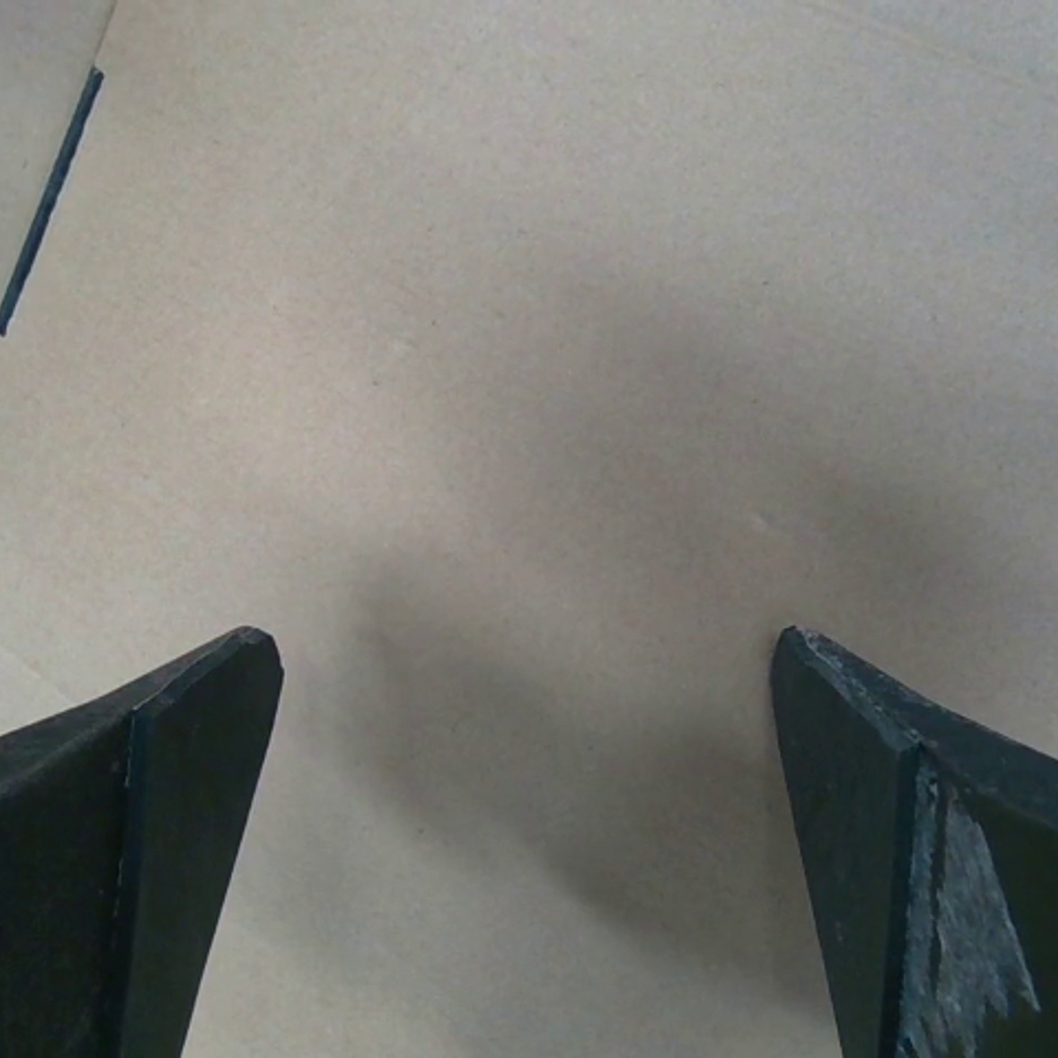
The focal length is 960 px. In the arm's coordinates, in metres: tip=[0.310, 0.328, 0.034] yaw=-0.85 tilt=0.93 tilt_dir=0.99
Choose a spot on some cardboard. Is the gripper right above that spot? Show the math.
Cardboard: at (602, 336)
Going straight down, the gripper lands at: (558, 640)
Gap right in the picture ≈ 0.009 m
Gap up in the picture ≈ 0.052 m
Picture right, in the arm's axes = (cos(yaw), sin(yaw)) = (cos(-0.85), sin(-0.85)) = (0.660, -0.751)
Picture up, in the arm's axes = (-sin(yaw), cos(yaw)) = (0.751, 0.660)
Move = gap right × picture right + gap up × picture up = 0.009 × (0.660, -0.751) + 0.052 × (0.751, 0.660) = (0.045, 0.028) m
New position = tip + move = (0.310, 0.328) + (0.045, 0.028) = (0.355, 0.356) m
Distance to move = √(0.045² + 0.028²) = 0.053 m
Lined up (within 0.02 m)? 0.053 ≥ 0.02, so no
